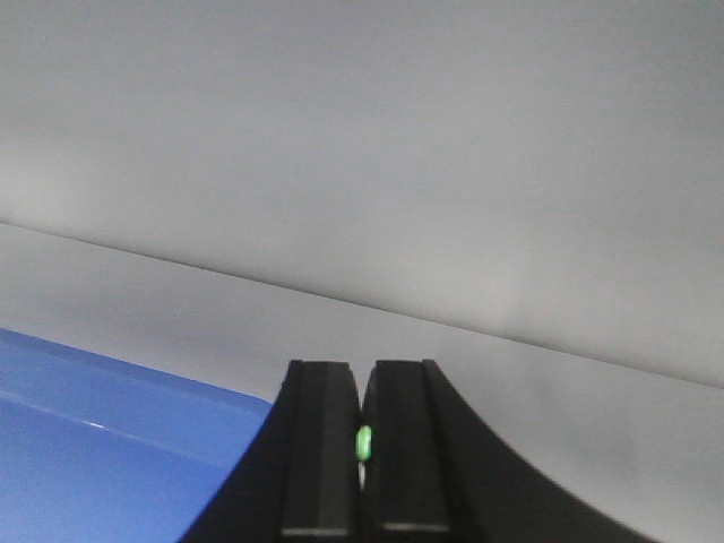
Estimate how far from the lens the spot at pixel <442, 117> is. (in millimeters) Its depth is about 415 mm.
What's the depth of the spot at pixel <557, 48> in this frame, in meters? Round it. The camera is 0.38 m from the spot at pixel <557, 48>.
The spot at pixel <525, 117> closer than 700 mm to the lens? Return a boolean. true
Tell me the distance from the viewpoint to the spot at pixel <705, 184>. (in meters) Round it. Maybe 0.37 m.
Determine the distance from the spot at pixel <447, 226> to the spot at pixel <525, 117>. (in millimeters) The distance is about 100 mm.
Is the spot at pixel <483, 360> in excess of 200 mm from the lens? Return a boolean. true
